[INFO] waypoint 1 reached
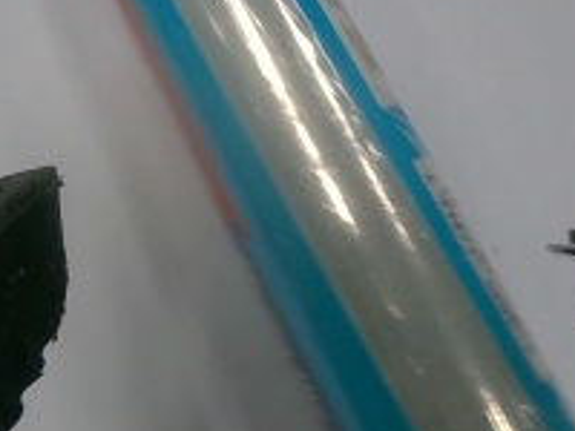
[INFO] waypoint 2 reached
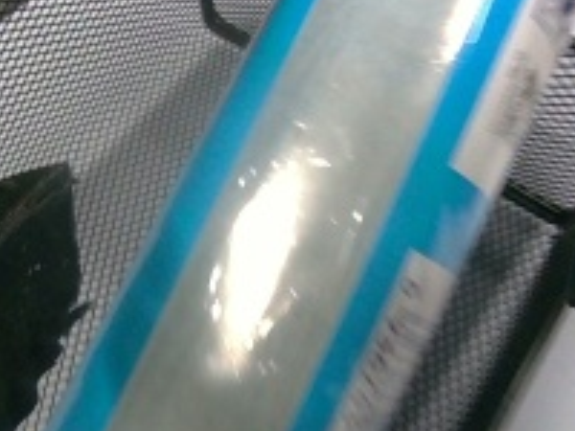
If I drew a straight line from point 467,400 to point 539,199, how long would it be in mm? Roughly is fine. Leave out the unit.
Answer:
73
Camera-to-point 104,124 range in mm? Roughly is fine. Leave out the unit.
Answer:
257
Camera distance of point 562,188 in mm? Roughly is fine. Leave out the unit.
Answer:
211
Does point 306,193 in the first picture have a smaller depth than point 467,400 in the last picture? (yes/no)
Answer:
yes
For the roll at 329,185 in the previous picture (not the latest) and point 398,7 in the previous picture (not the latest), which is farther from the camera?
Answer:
point 398,7 in the previous picture (not the latest)
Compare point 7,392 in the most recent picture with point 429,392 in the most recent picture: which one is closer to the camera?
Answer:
point 7,392 in the most recent picture
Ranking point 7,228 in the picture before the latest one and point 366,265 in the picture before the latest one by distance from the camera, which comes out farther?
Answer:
point 366,265 in the picture before the latest one
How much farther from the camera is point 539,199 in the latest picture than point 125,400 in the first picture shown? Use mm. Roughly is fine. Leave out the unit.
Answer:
43
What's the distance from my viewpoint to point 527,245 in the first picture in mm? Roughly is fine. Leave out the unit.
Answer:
231
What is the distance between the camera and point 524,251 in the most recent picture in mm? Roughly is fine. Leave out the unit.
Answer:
225
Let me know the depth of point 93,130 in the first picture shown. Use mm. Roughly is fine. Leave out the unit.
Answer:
195
